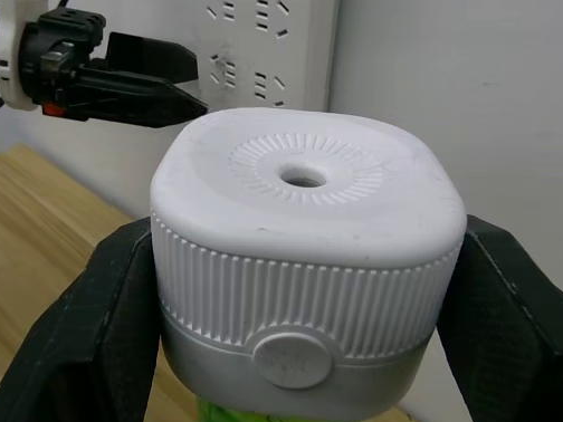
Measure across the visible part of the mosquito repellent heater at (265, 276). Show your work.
Actual size ≈ 5.0 cm
Endpoints: (156, 276), (450, 276)
Size in pixels = 450 − 156 = 294 px
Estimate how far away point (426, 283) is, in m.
0.069
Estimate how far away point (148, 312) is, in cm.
7.9
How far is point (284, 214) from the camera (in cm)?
6.9
